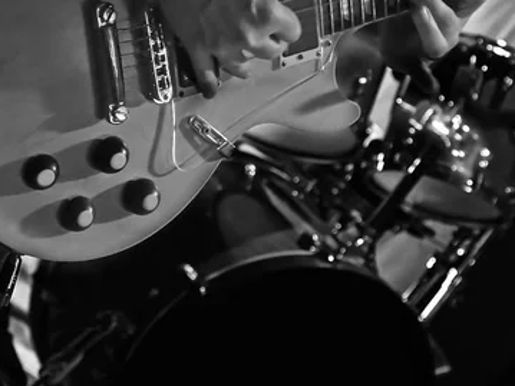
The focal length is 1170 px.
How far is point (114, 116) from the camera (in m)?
1.040
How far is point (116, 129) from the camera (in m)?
1.050
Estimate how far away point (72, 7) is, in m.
1.013
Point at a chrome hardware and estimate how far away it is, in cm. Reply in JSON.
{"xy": [112, 62], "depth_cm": 102.9}
